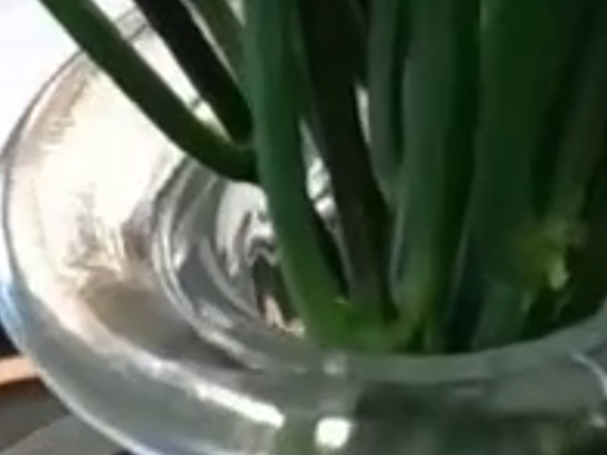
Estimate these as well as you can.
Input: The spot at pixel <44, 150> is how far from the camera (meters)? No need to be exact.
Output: 0.09 m
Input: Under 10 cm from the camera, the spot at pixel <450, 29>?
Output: Yes
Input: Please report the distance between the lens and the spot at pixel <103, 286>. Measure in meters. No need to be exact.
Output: 0.08 m
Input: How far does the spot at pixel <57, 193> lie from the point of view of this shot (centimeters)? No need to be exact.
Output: 9 cm
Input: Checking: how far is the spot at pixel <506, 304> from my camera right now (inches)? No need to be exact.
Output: 3 in
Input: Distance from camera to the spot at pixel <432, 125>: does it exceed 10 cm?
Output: No
